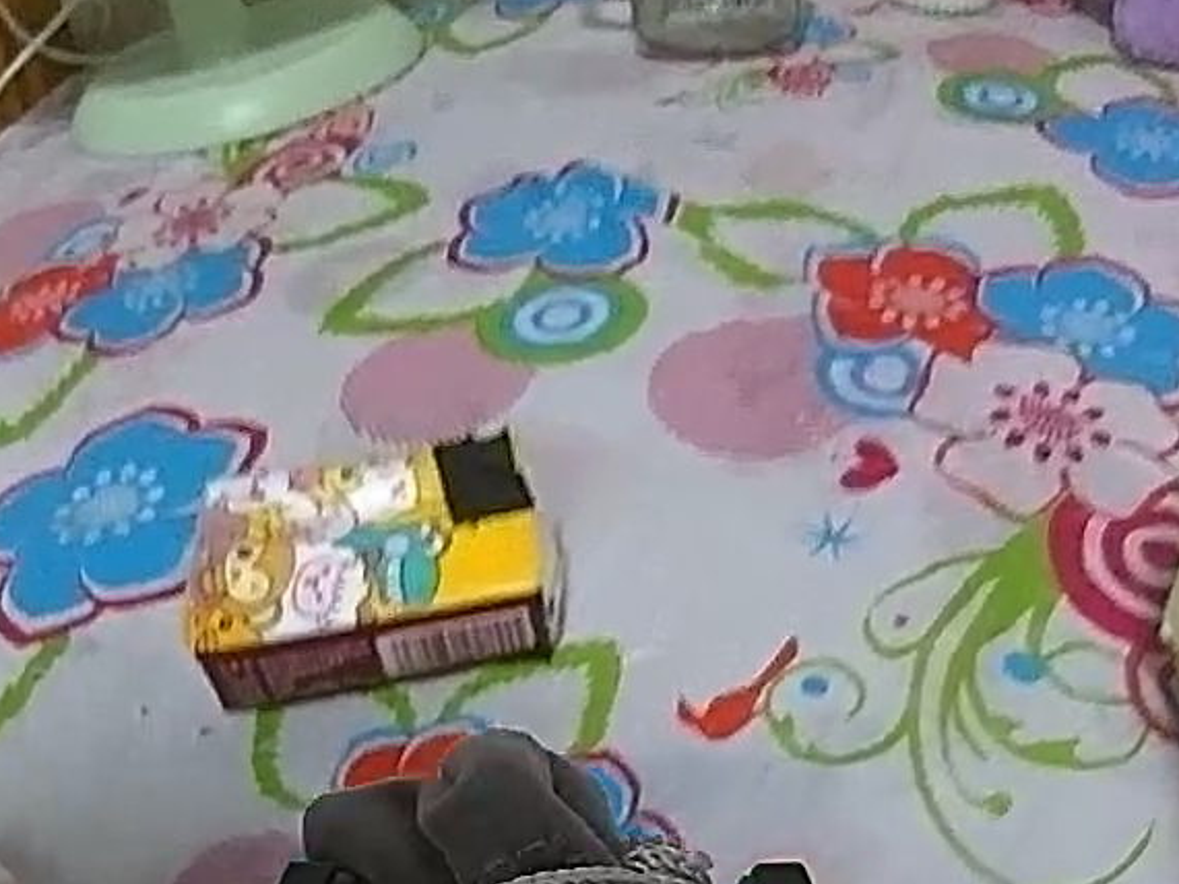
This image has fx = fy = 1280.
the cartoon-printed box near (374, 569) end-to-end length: 3.0 in
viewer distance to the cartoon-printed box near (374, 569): 10.0 in
